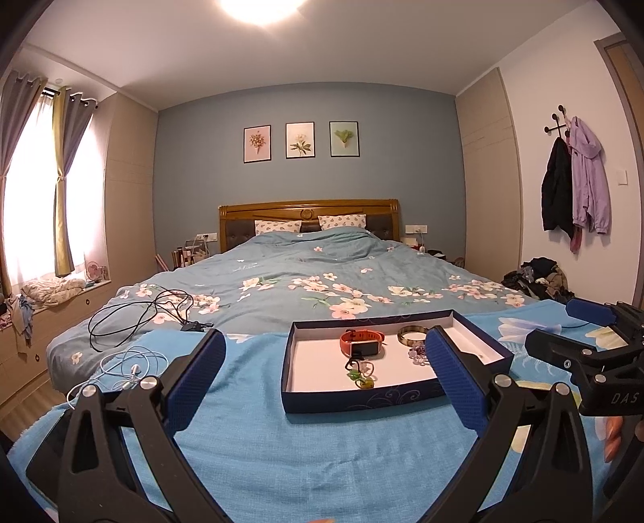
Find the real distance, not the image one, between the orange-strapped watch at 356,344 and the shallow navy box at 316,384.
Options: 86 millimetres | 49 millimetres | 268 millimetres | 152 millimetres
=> 86 millimetres
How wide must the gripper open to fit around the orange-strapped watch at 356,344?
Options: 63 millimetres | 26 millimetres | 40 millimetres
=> 63 millimetres
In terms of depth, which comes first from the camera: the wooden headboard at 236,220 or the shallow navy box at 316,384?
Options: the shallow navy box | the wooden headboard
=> the shallow navy box
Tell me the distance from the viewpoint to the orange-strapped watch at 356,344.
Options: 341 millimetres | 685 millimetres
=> 341 millimetres
